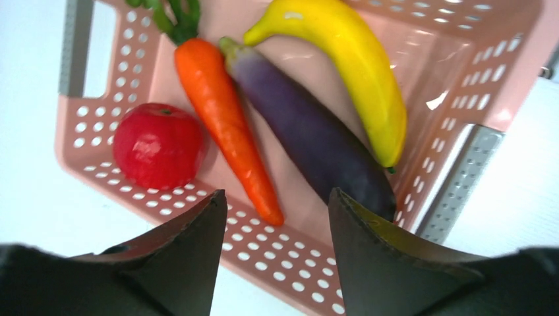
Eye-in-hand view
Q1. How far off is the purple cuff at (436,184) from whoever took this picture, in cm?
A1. I don't see the purple cuff anywhere in the frame.

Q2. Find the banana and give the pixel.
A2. (355,72)

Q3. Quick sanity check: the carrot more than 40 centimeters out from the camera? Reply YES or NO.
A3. NO

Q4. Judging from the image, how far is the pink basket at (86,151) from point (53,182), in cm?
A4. ~18.9 centimeters

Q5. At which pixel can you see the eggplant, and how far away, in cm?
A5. (310,139), 20.5 centimeters

